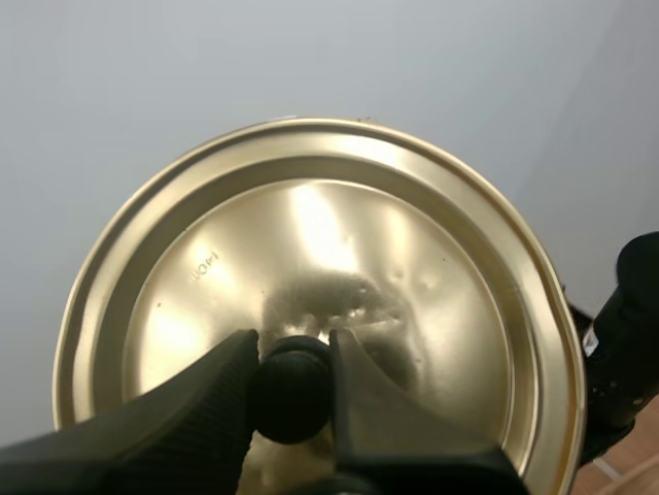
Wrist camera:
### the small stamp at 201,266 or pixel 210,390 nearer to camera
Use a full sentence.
Looking at the small stamp at 201,266 and pixel 210,390, what sits nearer the lens is pixel 210,390.

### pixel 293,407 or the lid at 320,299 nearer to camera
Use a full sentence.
Looking at pixel 293,407 and the lid at 320,299, what sits nearer the lens is pixel 293,407.

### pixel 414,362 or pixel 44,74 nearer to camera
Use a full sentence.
Looking at pixel 414,362 and pixel 44,74, what sits nearer the lens is pixel 414,362.

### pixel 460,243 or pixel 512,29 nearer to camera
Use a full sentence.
Looking at pixel 460,243 and pixel 512,29, what sits nearer the lens is pixel 460,243.

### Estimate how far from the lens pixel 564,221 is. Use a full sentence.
The camera is separated from pixel 564,221 by 56.2 centimetres.

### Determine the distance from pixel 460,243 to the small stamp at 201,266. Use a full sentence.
The vector from pixel 460,243 to the small stamp at 201,266 has a length of 9.2 centimetres.

